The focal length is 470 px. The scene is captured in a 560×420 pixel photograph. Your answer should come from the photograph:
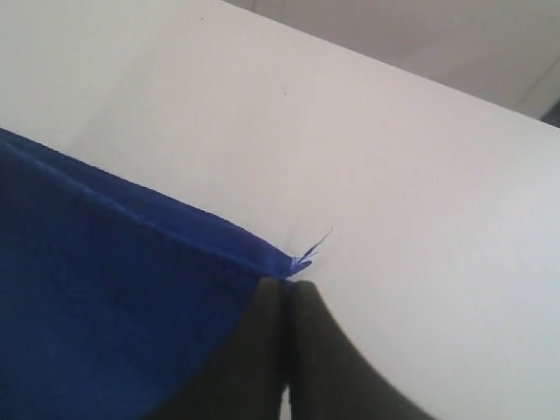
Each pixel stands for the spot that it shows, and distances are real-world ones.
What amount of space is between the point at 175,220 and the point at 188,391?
0.302 metres

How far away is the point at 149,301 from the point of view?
0.325m

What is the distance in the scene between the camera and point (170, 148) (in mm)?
404

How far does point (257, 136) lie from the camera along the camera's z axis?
42.7cm

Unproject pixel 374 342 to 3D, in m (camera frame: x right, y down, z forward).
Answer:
(0.070, 0.097, 0.351)

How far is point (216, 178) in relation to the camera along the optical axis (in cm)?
39.7

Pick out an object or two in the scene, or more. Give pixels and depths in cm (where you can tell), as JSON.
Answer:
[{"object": "towel", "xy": [96, 299], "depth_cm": 31.8}, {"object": "loose thread", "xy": [317, 241]}]

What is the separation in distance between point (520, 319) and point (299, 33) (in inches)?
13.81

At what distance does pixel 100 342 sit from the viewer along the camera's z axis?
0.305 metres

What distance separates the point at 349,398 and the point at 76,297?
0.940 ft

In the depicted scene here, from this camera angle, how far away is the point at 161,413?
0.065 metres

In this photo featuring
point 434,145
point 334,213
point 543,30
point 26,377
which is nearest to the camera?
point 26,377

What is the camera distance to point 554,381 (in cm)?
36.1

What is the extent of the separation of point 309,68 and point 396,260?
0.725 feet

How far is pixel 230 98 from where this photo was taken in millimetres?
445

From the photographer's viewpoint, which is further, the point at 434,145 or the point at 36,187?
the point at 434,145

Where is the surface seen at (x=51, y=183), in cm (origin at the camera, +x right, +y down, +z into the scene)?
(-16.7, -1.9, 35.0)

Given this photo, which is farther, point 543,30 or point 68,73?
point 543,30
